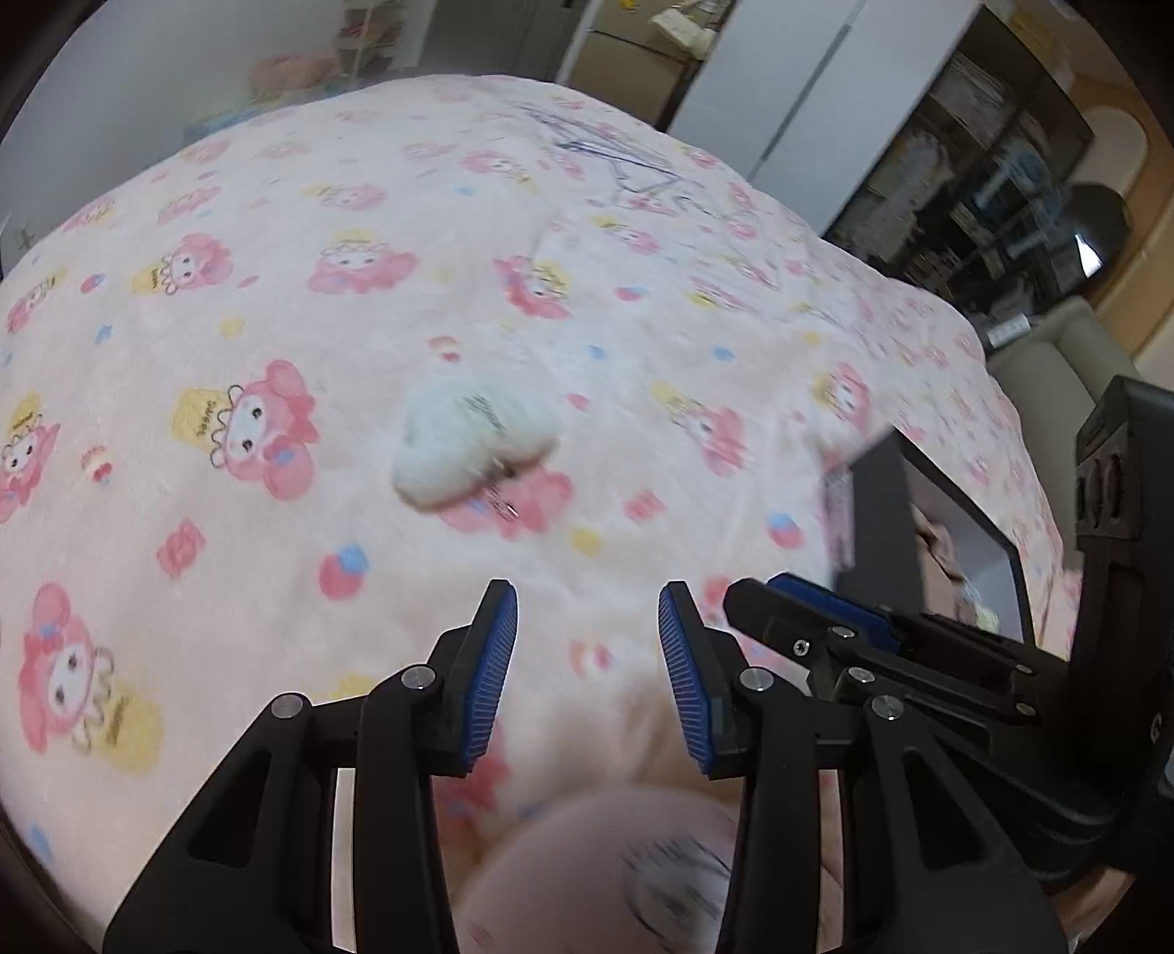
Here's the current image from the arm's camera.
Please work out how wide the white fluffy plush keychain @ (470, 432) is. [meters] Somewhere near 0.066 m.
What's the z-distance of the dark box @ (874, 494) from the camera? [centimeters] It's roughly 30.7 cm from the lens.
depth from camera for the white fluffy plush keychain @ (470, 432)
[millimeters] Its depth is about 239 mm.
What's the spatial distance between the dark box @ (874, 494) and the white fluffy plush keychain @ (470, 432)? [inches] Roughly 12.0 in in a straight line.
